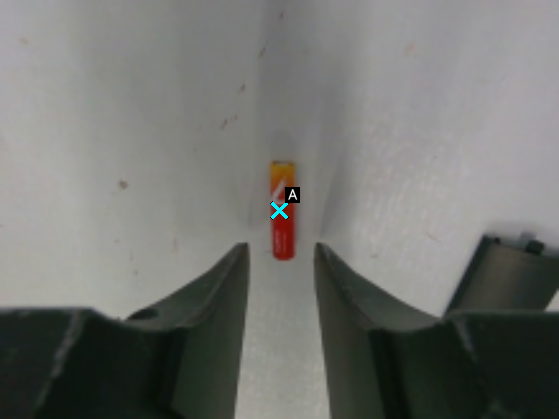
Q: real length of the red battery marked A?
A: 43 mm
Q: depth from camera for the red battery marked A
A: 143 mm
